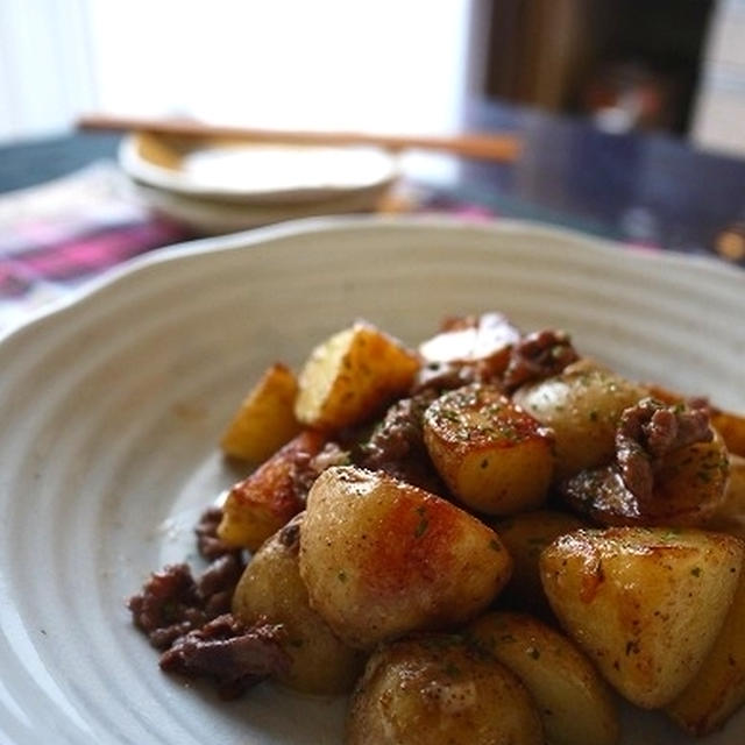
Say the depth of pixel <51, 430>.
[A] 0.223 m
[B] 0.420 m
Answer:
[B] 0.420 m
What distance separates the wooden chopstick at <321, 139> from the camera?
[A] 1.368 m
[B] 0.300 m
[C] 0.640 m
Answer:
[C] 0.640 m
depth of the white ceramic plate at <254, 168>
[A] 1.719 m
[B] 1.035 m
[C] 0.624 m
Answer:
[C] 0.624 m
Work out how far the cooked meat piece at <228, 654> is from the camera's viewpoint.
[A] 0.188 m
[B] 0.362 m
Answer:
[B] 0.362 m
Which is nearer to the camera, would you say: pixel <198, 458> or the golden browned potato at <394, 557>?
[A] pixel <198, 458>
[B] the golden browned potato at <394, 557>
Answer:
[B] the golden browned potato at <394, 557>
How much distance separates the camera from the beef strip at <187, 593>?
[A] 0.595 m
[B] 0.392 m
[C] 0.170 m
[D] 0.258 m
Answer:
[B] 0.392 m
What's the as-the-crow-flies distance from the golden browned potato at <394, 557> to the white ceramic plate at <254, 168>?
[A] 0.190 m
[B] 0.492 m
[C] 0.794 m
[D] 0.306 m
Answer:
[D] 0.306 m
Report the depth value at pixel <339, 204>.
[A] 0.273 m
[B] 0.579 m
Answer:
[B] 0.579 m
